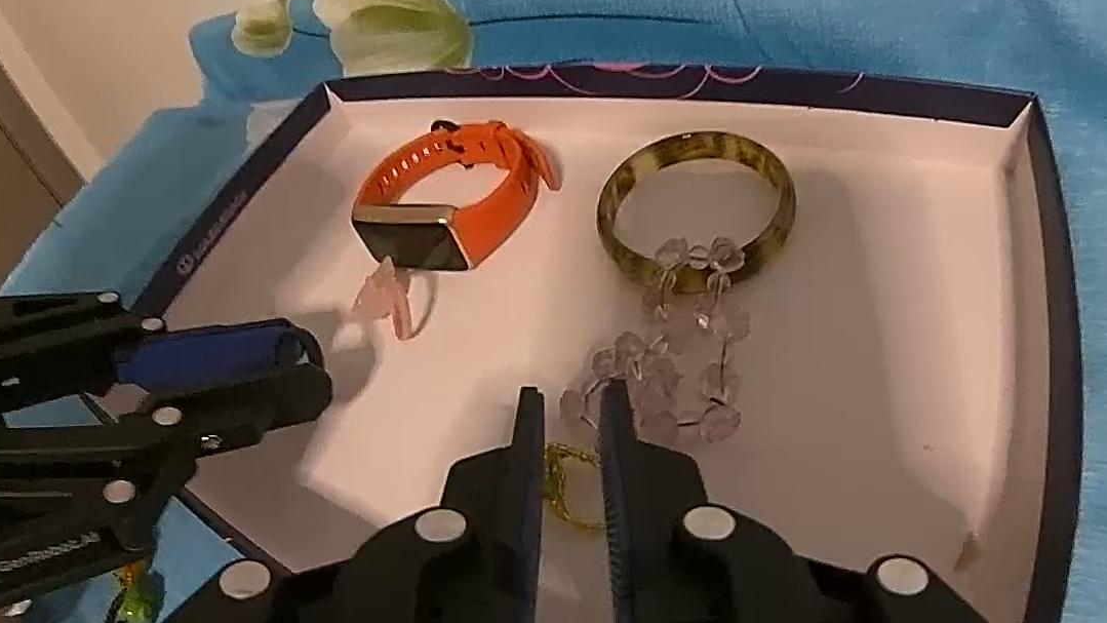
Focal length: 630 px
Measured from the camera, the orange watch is 8 inches away.
